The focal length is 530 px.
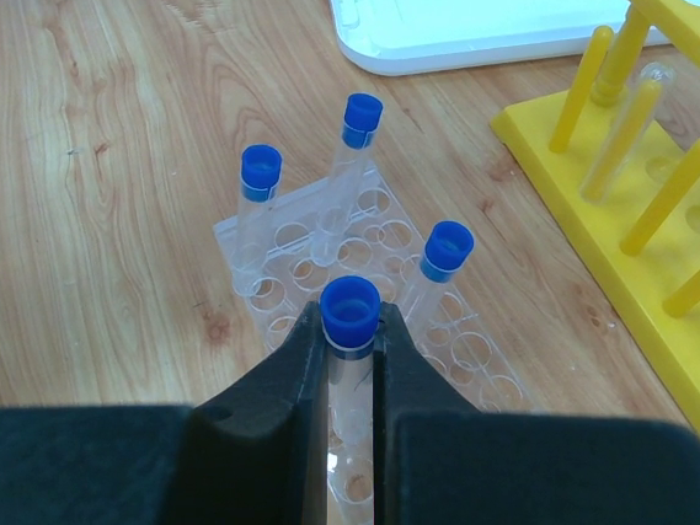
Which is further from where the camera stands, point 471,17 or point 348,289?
point 471,17

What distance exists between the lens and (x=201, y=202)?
271 mm

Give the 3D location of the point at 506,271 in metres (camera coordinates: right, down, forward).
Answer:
(0.073, 0.004, 0.244)

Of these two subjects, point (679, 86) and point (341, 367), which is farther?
point (679, 86)

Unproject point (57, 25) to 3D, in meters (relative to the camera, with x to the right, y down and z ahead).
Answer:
(-0.190, -0.155, 0.348)

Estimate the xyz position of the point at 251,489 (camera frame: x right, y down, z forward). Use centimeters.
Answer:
(-0.9, 2.2, 5.2)

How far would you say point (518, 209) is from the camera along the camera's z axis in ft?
0.854

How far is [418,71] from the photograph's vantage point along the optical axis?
30.5cm

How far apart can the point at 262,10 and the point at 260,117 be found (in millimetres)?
98

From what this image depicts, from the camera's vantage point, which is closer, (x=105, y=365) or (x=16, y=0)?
(x=105, y=365)

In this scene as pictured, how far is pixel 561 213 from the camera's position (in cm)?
25.0

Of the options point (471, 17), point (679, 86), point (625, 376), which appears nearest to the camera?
point (625, 376)

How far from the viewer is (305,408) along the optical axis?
8.2 centimetres

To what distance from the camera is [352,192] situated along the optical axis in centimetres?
22.3

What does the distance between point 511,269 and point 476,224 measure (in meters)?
0.029

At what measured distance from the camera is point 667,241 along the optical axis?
0.231 metres

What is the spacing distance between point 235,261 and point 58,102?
0.172 m

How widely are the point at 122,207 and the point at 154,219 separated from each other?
20 mm

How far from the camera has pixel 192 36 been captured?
336 millimetres

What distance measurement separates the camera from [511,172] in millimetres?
272

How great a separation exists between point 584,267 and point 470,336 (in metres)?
0.067

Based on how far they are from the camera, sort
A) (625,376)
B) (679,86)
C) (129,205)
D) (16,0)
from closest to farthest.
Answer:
(625,376), (129,205), (679,86), (16,0)

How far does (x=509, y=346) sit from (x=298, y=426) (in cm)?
16.8
